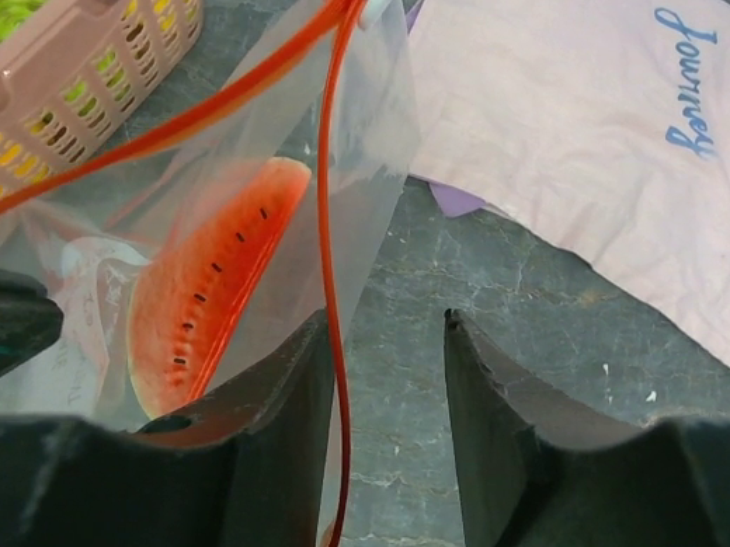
The distance between the lens and point (417, 442) is 0.391 m.
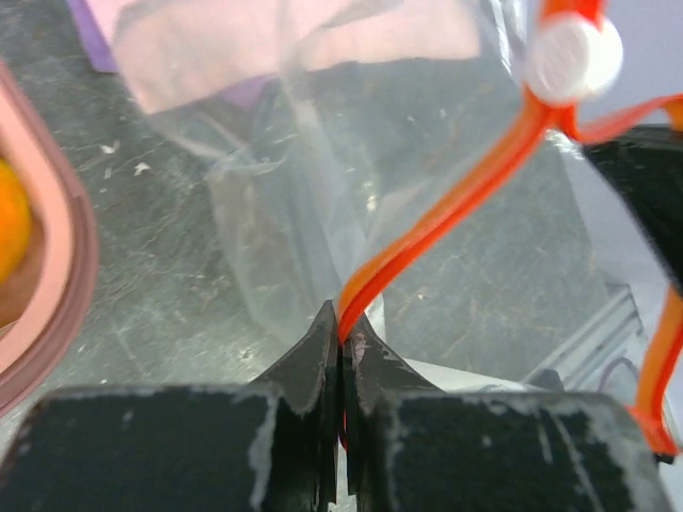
The distance between the lens and point (189, 192) is 0.323 m.
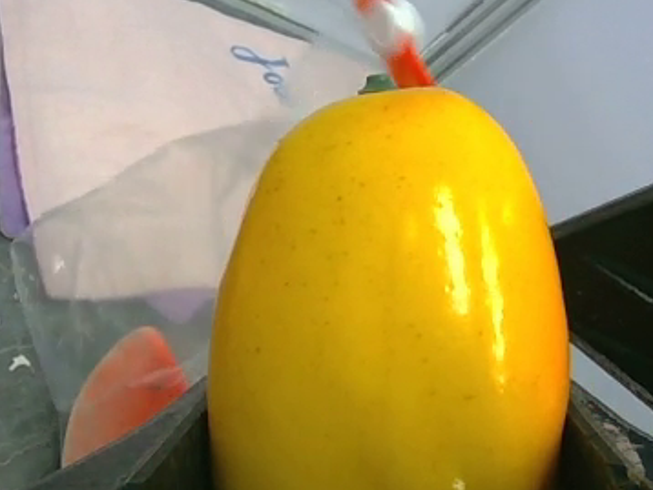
The distance between the lens and point (509, 124) is 0.802 m.
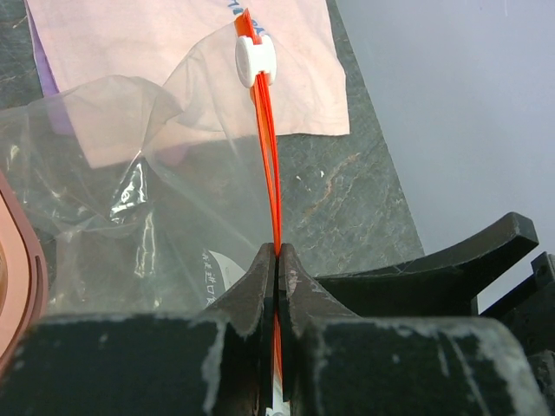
The distance between the lens and point (123, 39) is 0.351 m.
